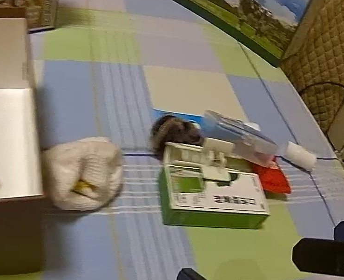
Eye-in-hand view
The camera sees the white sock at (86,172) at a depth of 30.6 cm.
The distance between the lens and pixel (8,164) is 32.7 cm.
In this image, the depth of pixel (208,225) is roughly 35.5 cm.
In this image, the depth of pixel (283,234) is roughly 38.6 cm.
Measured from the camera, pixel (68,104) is 41.6 cm away.
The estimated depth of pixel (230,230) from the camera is 36.5 cm.
